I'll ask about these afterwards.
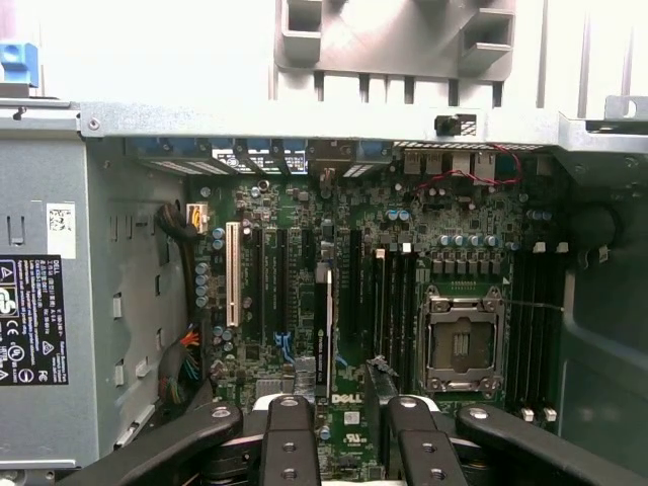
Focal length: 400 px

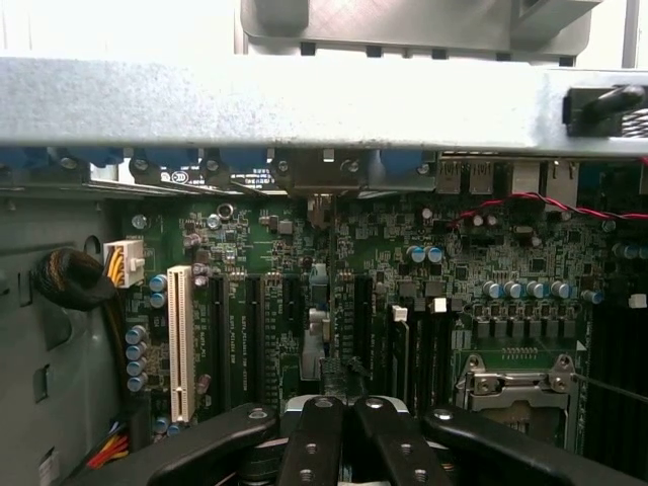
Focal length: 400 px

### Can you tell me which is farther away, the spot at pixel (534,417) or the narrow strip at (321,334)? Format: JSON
{"answer": "spot at pixel (534,417)"}

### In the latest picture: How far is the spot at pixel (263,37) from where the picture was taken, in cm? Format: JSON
{"answer_cm": 23.1}

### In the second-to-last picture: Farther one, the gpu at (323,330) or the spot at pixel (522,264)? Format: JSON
{"answer": "spot at pixel (522,264)"}

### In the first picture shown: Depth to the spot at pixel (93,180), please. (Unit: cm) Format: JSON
{"answer_cm": 19.2}

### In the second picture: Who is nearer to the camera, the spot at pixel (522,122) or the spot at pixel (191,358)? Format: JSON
{"answer": "spot at pixel (522,122)"}

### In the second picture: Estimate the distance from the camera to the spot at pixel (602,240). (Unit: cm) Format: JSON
{"answer_cm": 23.3}

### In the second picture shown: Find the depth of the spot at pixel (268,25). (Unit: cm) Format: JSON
{"answer_cm": 22.8}

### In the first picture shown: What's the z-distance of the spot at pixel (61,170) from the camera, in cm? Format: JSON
{"answer_cm": 18.4}

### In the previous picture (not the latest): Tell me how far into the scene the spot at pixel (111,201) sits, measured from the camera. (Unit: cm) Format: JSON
{"answer_cm": 21.0}

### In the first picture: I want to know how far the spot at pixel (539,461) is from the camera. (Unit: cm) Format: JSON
{"answer_cm": 8.3}

